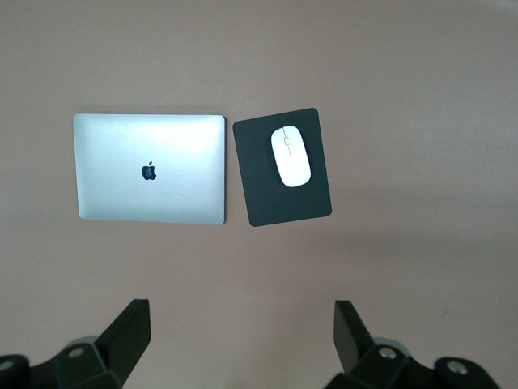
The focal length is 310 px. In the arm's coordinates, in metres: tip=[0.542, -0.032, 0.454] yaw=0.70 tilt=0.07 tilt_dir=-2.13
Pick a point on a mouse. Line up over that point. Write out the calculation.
Mouse: at (290, 154)
Spot straight below the gripper: (272, 203)
Error right in the picture: about 0.034 m
Error up in the picture: about 0.095 m
Picture right, in the arm's axes = (cos(yaw), sin(yaw)) = (cos(0.70), sin(0.70)) = (0.765, 0.644)
Picture up, in the arm's axes = (-sin(yaw), cos(yaw)) = (-0.644, 0.765)
Move = error right * picture right + error up * picture up = 0.034 * (0.765, 0.644) + 0.095 * (-0.644, 0.765) = (-0.035, 0.095) m
Target = tip + move = (0.542, -0.032) + (-0.035, 0.095) = (0.507, 0.063) m
Distance to move = sqrt((-0.035)^2 + 0.095^2) = 0.101 m
Lined up before the move (within 0.02 m)? 0.101 >= 0.02, so no
